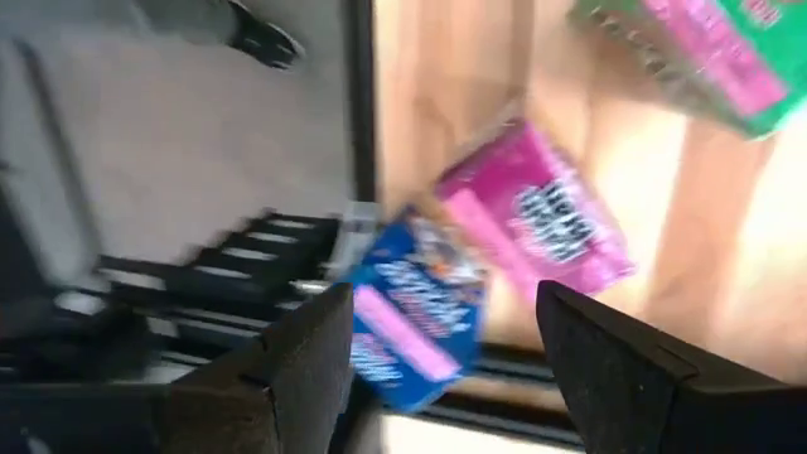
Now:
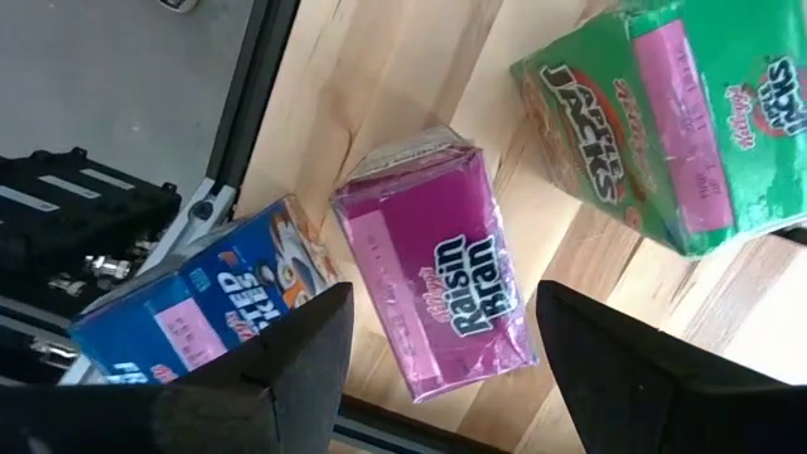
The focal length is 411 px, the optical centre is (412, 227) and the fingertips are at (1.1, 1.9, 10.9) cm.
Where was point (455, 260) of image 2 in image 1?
[537, 206]
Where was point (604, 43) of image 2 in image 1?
out of view
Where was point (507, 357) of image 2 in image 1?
[610, 268]
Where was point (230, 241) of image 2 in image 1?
[379, 242]
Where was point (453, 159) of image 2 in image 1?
[509, 133]
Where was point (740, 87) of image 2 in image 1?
out of view
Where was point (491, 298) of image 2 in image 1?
[574, 227]
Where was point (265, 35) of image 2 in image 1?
[360, 80]
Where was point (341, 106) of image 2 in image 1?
[433, 109]
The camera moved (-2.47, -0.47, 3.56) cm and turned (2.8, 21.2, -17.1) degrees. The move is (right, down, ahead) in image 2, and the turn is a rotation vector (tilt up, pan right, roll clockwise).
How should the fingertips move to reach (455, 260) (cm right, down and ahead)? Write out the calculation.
In image 1: (537, 206)
Lens distortion: small
Without the rotation = (537, 206) rotated by (-2.8, -21.2, 17.1) degrees = (381, 240)
Parallax in x = 381 − 455 = -74 px
Pixels from centre = 381 − 412 = -31 px
Depth = (focal length × move right − pixels from centre × move ahead) ÷ parallax = (411 × (-2.47) − (-31) × 3.56) ÷ (-74) = (-1015.17 − (-110.36)) ÷ (-74) = -904.81 ÷ (-74) = 12.2 cm
Right of the camera = (x − centre x) × depth ÷ focal length = (455 − 412) × 12.2 ÷ 411 = 1.3 cm
Down from the camera = (y − centre y) × depth ÷ focal length = (260 − 227) × 12.2 ÷ 411 = 1.0 cm
From the fingertips = (right, down, depth) − fingertips = (1.3, 1.0, 12.2) − (1.1, 1.9, 10.9) = (0.2, -0.9, 1.3) cm
Between the fingers? no
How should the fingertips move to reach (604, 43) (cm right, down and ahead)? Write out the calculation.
In image 1: out of view, so can't triangulate
Estimated depth ≈ 11.3 cm
Right of the camera = (x − centre x) × depth ÷ focal length = (604 − 412) × 11.3 ÷ 411 = 5.3 cm
Down from the camera = (y − centre y) × depth ÷ focal length = (43 − 227) × 11.3 ÷ 411 = -5.1 cm
From the fingertips = (right, down, depth) − fingertips = (5.3, -5.1, 11.3) − (1.1, 1.9, 10.9) = (4.2, -7.0, 0.4) cm
Between the fingers? no
